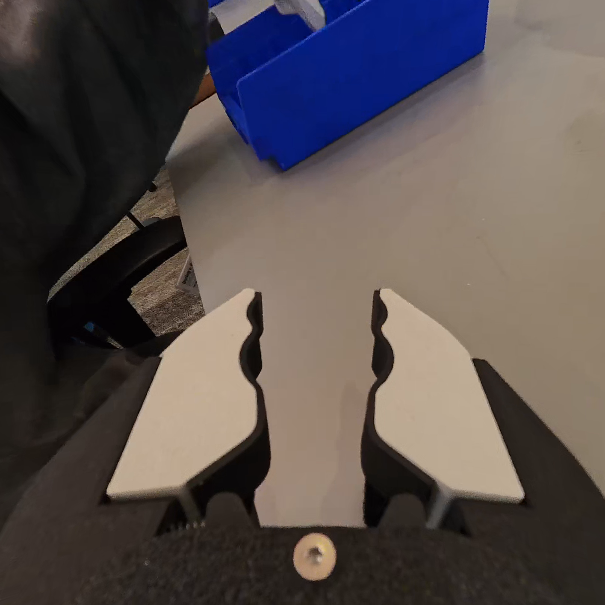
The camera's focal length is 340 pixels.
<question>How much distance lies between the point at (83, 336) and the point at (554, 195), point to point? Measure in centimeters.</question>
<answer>About 53.2 cm</answer>
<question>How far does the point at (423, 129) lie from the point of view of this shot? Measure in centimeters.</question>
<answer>About 34.9 cm</answer>
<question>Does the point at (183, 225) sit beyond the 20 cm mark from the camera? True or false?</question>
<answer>True</answer>
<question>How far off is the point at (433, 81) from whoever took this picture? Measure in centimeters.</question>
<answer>About 39.8 cm</answer>
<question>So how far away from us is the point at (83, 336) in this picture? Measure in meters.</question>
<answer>About 0.468 m</answer>
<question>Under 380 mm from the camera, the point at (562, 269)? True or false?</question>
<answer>True</answer>
